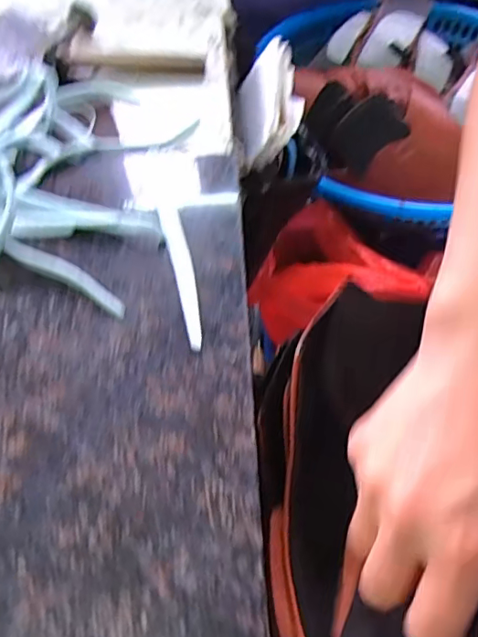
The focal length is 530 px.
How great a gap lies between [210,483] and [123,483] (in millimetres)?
45

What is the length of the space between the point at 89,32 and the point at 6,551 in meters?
0.497

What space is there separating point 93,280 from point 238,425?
131 mm

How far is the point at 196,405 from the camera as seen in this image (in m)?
0.300

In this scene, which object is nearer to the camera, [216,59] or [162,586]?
[162,586]

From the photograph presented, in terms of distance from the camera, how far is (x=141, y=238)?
1.182ft

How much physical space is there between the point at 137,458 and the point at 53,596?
0.071m

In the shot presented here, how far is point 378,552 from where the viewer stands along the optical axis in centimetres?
22.9

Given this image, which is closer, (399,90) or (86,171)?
(86,171)

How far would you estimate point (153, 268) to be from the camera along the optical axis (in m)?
0.352

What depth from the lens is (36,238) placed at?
0.371 meters

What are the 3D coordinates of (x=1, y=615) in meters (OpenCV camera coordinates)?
(-0.108, 0.135, 0.249)

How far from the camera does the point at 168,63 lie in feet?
1.655

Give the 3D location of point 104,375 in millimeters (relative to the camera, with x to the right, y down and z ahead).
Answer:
(-78, 33, 313)

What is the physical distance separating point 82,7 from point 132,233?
0.312 m

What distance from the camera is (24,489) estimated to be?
0.278m

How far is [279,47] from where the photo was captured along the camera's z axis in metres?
0.536

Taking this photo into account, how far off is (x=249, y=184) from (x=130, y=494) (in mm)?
299

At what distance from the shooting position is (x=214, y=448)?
287 mm

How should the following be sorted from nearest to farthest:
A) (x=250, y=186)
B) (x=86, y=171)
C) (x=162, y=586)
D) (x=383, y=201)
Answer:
(x=162, y=586) < (x=86, y=171) < (x=250, y=186) < (x=383, y=201)

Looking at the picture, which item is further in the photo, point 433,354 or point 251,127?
point 251,127

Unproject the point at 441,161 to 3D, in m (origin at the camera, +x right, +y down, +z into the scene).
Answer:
(0.267, -0.207, 0.682)

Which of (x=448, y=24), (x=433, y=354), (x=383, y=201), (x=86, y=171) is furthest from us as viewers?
(x=448, y=24)
